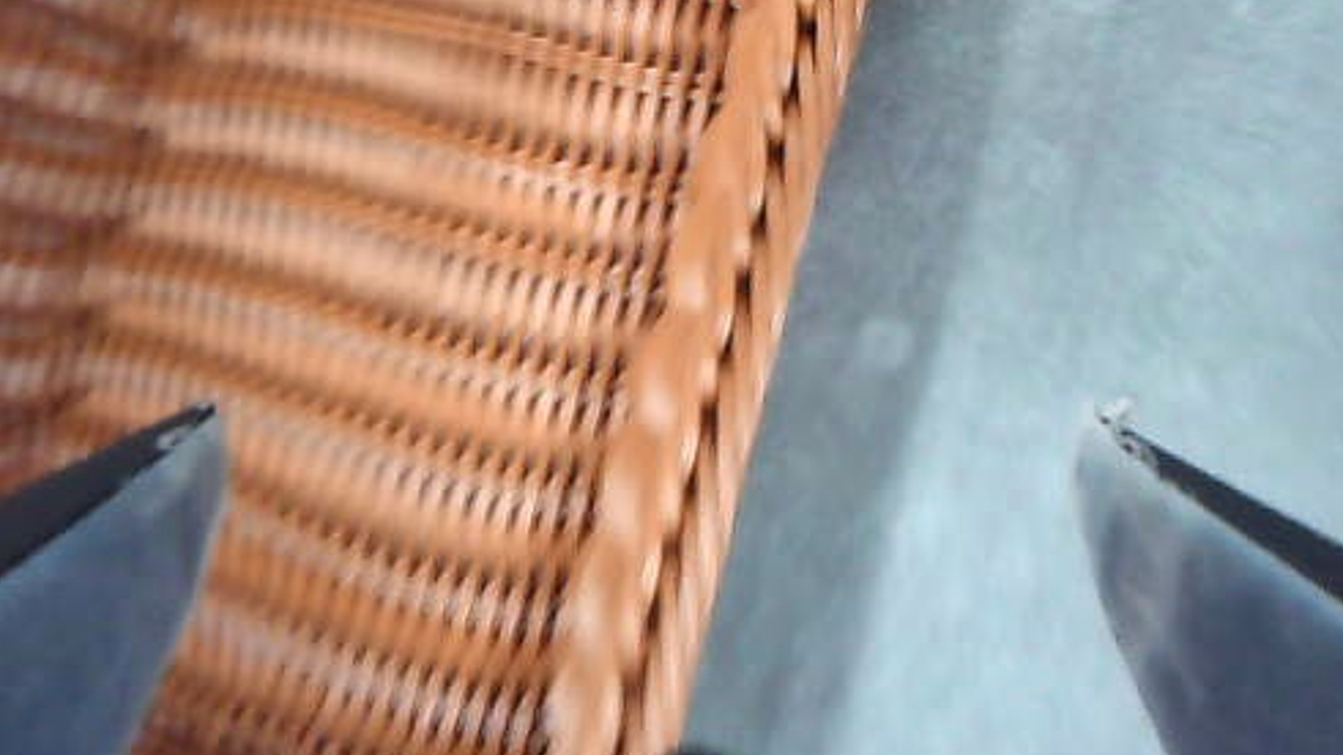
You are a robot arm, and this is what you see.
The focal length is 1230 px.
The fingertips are 121mm off the tabletop.
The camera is 253mm above the tabletop.
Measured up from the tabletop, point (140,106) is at 16mm.
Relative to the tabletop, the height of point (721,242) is 63mm.
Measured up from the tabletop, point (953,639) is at 0mm.
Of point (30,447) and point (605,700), point (605,700) is higher.
